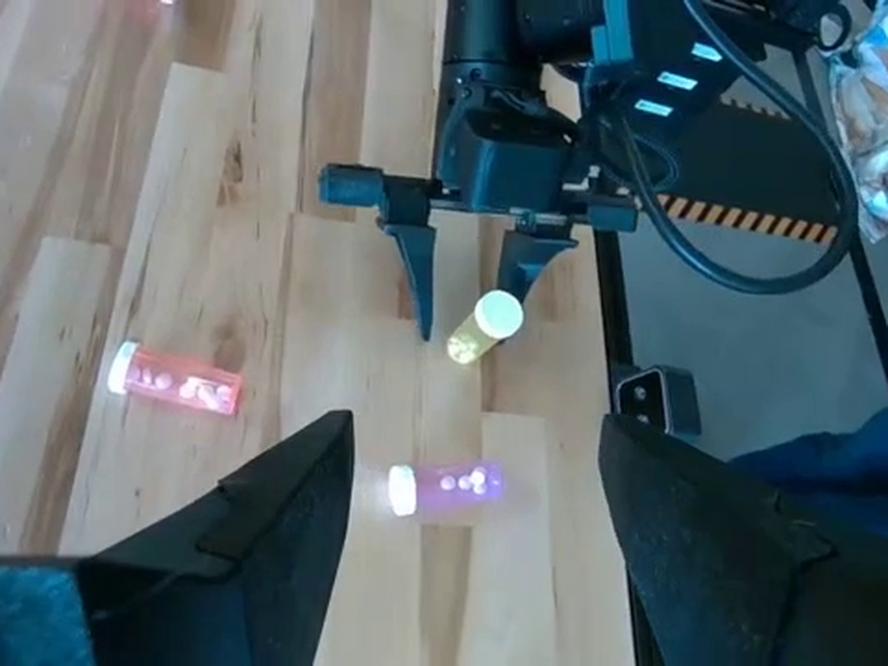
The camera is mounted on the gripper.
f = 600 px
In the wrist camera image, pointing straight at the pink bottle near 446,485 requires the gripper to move down.
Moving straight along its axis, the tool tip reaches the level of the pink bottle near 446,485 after 209 millimetres.
